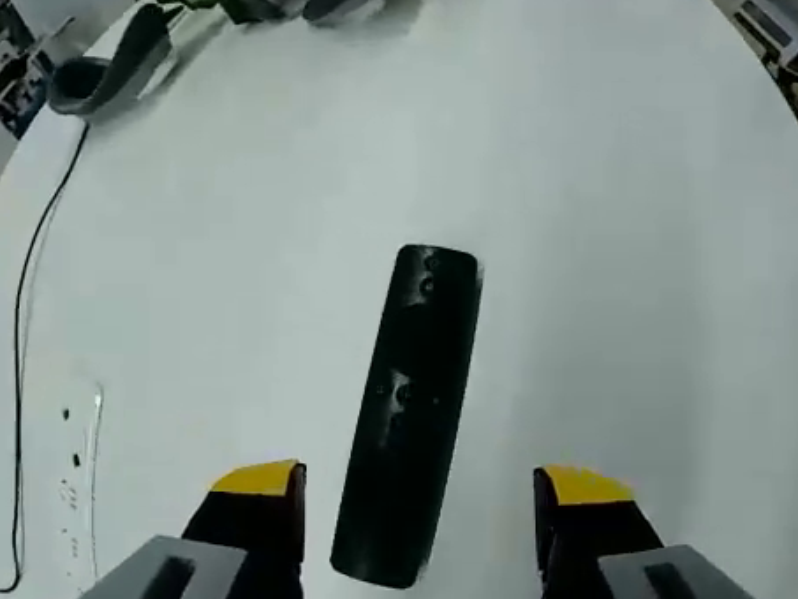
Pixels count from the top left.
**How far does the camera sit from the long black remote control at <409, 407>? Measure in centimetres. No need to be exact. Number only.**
15

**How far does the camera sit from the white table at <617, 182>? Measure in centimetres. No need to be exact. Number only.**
19

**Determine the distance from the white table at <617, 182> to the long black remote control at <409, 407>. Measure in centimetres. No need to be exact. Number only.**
17

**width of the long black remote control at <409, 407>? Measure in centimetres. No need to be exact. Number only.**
4

